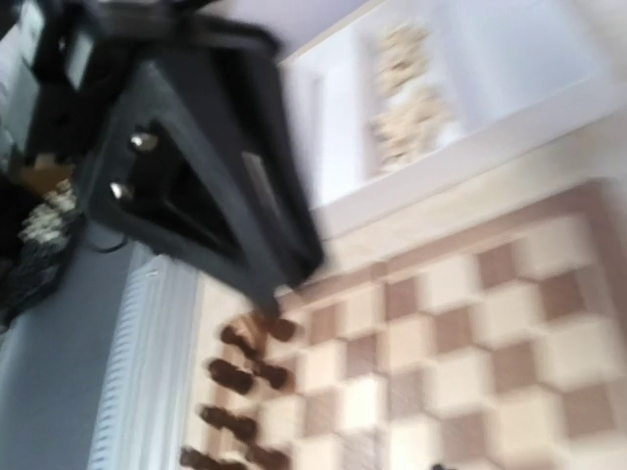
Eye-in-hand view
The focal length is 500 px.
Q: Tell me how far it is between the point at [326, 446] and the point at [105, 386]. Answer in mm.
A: Around 327 millimeters.
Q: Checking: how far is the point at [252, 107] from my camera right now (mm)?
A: That's 156 millimeters.
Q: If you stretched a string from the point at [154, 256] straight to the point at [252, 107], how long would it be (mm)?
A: I get 476 millimeters.
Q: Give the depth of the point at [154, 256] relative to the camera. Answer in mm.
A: Roughly 595 millimeters from the viewpoint.
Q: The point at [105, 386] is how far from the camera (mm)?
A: 501 millimeters, roughly.
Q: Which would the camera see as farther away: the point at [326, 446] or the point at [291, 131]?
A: The point at [326, 446], I'd say.
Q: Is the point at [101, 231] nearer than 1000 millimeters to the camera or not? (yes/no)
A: Yes.
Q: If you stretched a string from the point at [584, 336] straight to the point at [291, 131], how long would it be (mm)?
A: About 167 millimeters.
